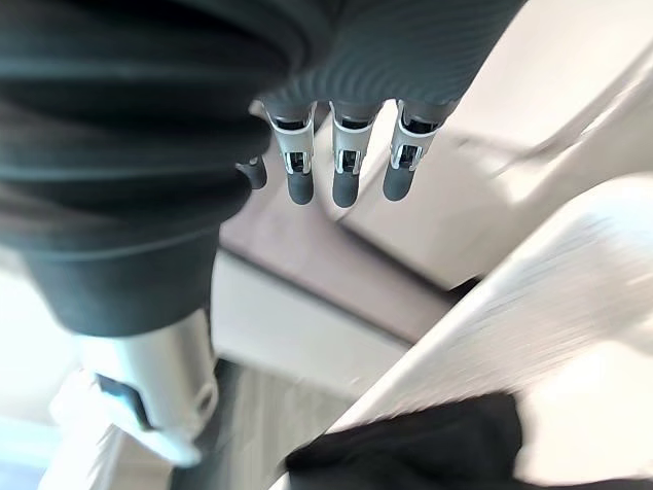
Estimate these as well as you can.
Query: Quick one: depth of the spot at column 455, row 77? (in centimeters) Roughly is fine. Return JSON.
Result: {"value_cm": 8}
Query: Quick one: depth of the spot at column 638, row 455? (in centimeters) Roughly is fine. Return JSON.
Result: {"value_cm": 23}
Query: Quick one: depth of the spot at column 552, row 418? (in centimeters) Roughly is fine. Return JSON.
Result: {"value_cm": 28}
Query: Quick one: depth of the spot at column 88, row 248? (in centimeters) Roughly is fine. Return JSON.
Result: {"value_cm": 5}
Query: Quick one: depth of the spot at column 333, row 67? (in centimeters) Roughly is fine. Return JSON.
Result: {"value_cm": 7}
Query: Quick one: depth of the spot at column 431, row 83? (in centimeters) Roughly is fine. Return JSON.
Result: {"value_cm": 8}
